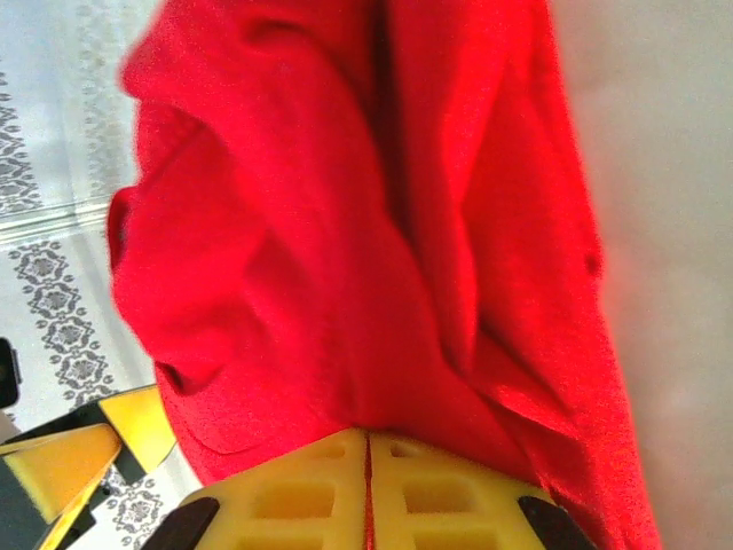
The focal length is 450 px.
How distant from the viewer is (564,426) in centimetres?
6.6

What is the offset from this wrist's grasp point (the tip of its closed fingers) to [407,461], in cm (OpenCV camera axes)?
(0.6, -0.5, -1.8)

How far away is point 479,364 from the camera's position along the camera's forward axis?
69 mm

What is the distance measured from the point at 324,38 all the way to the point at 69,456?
0.720ft

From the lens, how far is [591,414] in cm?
6.5

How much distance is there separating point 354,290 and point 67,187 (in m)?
0.76

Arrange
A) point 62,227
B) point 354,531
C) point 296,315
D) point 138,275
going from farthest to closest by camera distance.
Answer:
point 62,227, point 138,275, point 296,315, point 354,531

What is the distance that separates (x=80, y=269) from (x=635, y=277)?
85.0cm

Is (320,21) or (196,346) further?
(196,346)

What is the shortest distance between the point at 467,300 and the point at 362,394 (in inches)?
1.11

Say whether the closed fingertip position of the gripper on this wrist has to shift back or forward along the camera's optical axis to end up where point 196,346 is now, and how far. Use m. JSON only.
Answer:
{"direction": "forward", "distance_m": 0.027}

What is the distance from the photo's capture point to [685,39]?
0.05 metres

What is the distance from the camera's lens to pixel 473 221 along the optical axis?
0.07 metres

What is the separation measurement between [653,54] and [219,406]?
118 mm

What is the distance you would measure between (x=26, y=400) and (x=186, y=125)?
2.517ft

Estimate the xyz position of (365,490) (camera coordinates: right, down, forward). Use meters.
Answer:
(0.000, 0.031, 0.066)

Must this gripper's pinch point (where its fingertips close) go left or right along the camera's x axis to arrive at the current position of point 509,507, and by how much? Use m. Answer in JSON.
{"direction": "right", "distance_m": 0.019}

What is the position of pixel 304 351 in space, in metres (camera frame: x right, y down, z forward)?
(-0.012, 0.014, 0.089)

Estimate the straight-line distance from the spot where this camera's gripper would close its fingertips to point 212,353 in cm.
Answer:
5.1

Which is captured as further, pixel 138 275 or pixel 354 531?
pixel 138 275

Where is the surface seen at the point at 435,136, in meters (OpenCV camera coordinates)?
(0.009, -0.019, 0.061)

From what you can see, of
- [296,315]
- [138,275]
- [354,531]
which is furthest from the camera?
[138,275]

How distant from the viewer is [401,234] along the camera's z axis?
0.07m

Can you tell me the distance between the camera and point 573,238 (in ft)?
0.20

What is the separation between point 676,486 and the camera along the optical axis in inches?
2.57

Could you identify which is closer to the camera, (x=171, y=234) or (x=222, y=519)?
(x=222, y=519)

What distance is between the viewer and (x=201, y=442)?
0.447 feet
